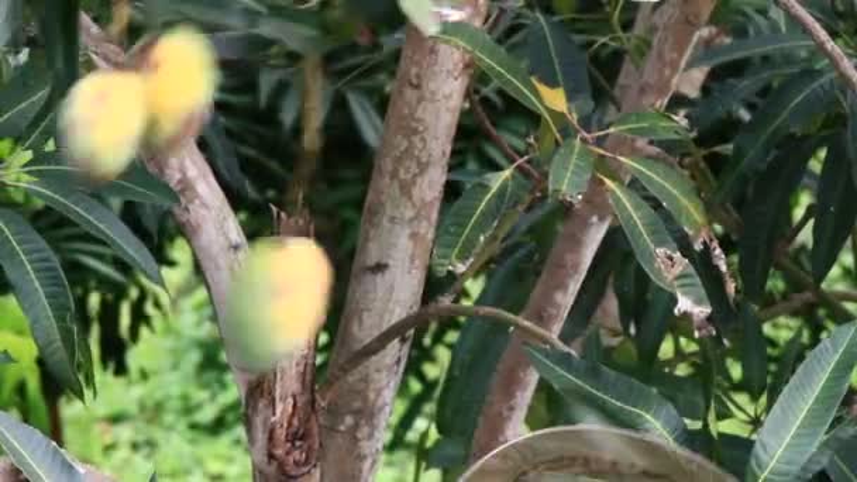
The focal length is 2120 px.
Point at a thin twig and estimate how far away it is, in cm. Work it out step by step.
Location: (426, 319)
Edge pixels: (327, 375), (550, 333)
Size in pixels = √((550 − 327)² + (375 − 333)²) = 227 px
Actual size ≈ 19.9 cm
Distance = focal length × actual size ÷ size in pixels = 2120 × 19.9 ÷ 227 = 185.9 cm
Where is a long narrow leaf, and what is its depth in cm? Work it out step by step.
Location: (609, 393)
Edge pixels: (526, 348), (685, 431)
Size in pixels = √((685 − 526)² + (431 − 348)²) = 179 px
Actual size ≈ 14.5 cm
Distance = focal length × actual size ÷ size in pixels = 2120 × 14.5 ÷ 179 = 171.7 cm
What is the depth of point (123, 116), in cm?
119.6
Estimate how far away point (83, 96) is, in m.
1.223
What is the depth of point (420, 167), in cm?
191.5
